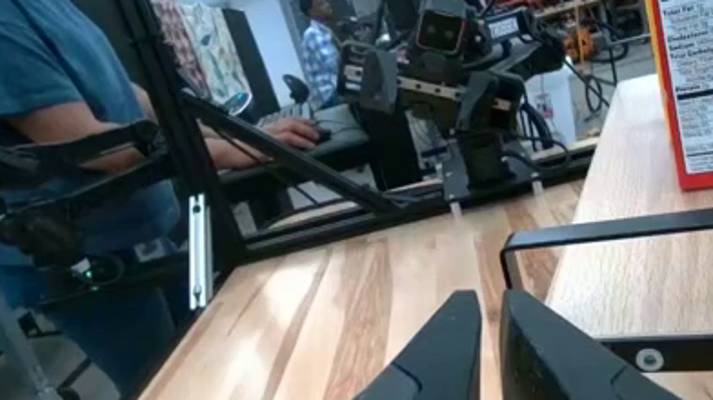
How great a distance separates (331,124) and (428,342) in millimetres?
1160

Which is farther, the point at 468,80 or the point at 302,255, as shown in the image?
the point at 302,255

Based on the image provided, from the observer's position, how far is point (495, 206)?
674 millimetres

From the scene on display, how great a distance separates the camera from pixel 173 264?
82.8 centimetres

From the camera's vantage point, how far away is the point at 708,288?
0.510 feet

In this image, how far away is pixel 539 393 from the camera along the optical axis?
7.6 centimetres

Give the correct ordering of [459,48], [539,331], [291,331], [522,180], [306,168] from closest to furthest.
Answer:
[539,331] < [291,331] < [459,48] < [522,180] < [306,168]

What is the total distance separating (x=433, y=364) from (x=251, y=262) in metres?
0.737

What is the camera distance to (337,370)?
0.441 metres

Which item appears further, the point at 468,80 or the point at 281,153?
the point at 281,153

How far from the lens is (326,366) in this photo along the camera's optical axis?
0.452 meters

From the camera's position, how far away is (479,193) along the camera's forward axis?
27.95 inches

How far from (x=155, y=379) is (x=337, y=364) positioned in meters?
0.184

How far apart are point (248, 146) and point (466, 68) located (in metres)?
0.318

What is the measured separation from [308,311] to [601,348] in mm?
496

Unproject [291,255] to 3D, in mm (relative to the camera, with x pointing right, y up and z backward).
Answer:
(-77, -69, -747)

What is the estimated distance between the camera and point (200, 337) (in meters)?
0.584

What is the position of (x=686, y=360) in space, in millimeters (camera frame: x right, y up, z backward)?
(90, -44, -149)

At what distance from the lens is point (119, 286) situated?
85.1 centimetres

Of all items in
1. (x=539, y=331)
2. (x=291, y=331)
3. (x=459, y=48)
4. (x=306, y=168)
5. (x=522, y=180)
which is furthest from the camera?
(x=306, y=168)

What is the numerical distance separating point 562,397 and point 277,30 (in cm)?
459.3

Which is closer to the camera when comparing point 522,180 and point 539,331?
point 539,331

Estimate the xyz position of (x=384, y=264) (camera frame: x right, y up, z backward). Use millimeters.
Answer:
(31, -67, -605)
